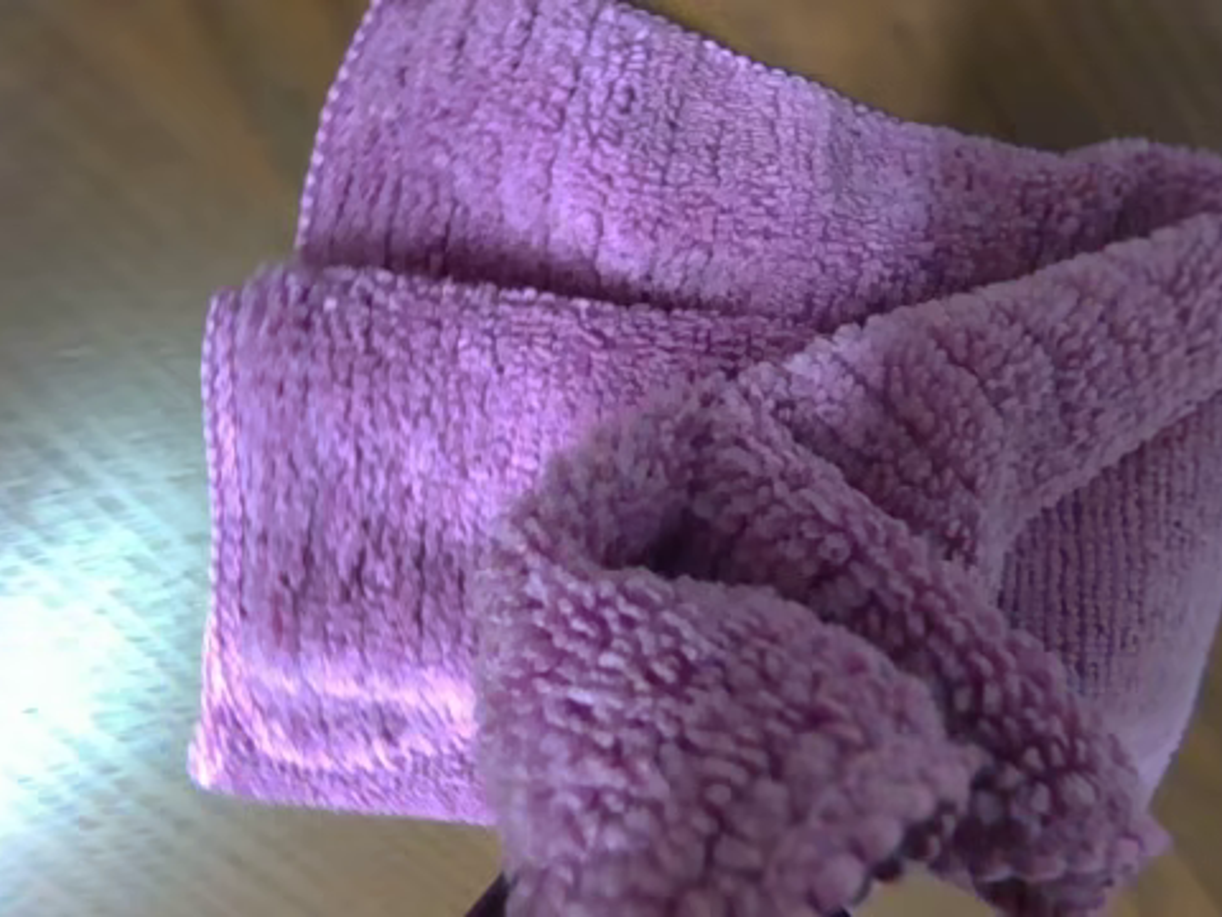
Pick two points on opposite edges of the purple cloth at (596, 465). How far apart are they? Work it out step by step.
Actual size ≈ 15.4 cm
Endpoints: (205, 378), (1219, 604)
Size in the image = √((1219 - 205)² + (604 - 378)²) = 1039 px
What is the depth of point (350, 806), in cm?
12.7
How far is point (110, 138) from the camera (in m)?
0.112
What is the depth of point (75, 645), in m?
0.125
